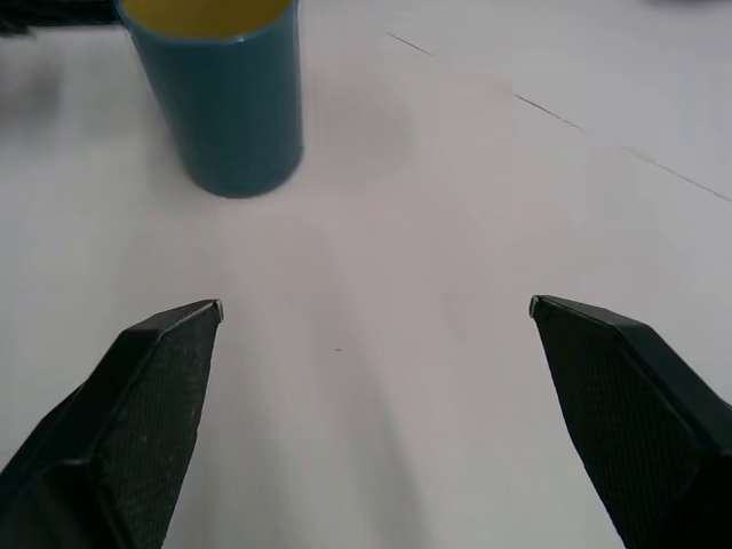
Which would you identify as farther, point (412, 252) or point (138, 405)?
point (412, 252)

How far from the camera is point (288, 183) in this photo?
0.266m

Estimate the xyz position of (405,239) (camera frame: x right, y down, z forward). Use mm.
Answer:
(25, -19, 247)

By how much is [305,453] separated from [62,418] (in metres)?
0.146

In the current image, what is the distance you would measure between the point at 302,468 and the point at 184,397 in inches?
4.88

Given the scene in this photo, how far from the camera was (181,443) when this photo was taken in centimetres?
7.9

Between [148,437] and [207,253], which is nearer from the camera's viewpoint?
[148,437]

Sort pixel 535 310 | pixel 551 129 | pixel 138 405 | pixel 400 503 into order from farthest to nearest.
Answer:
pixel 551 129, pixel 400 503, pixel 535 310, pixel 138 405

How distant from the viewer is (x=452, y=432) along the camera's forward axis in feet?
0.645

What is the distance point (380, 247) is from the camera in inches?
9.60

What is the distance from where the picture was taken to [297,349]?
213 millimetres

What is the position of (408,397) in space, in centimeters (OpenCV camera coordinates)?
(2.2, 5.6, 20.5)

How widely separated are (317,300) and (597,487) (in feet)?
0.539

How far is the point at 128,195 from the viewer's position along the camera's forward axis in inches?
10.03

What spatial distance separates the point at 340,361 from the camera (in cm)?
21.2

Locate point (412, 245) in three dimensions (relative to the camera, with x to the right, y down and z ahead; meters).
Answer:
(0.028, -0.015, 0.246)

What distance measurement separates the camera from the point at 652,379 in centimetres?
6.5

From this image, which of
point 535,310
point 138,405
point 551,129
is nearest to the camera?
point 138,405

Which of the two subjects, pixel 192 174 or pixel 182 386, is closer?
pixel 182 386

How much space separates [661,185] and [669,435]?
0.279m

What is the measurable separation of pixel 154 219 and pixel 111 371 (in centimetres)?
20.2

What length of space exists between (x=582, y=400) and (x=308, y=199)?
20.4cm

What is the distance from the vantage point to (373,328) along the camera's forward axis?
0.724 ft
